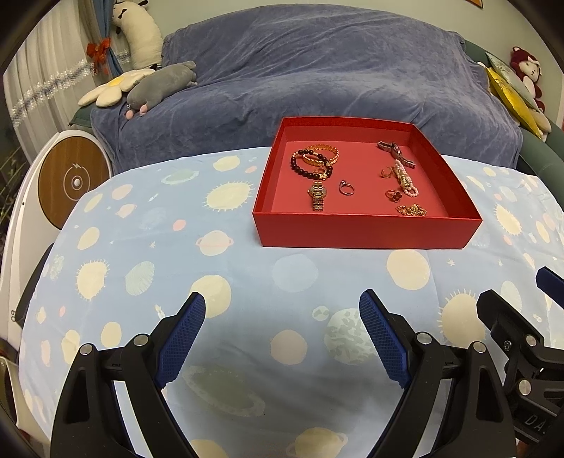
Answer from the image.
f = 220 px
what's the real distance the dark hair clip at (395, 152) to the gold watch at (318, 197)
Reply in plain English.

That's roughly 0.183 m.

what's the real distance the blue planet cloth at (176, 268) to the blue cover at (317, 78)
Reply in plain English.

Somewhere around 0.890 m.

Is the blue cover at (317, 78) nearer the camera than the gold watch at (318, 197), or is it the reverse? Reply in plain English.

The gold watch is closest.

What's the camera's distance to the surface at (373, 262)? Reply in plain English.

I'd estimate 0.204 m.

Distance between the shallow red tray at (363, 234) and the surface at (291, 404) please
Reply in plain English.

It's about 0.161 m.

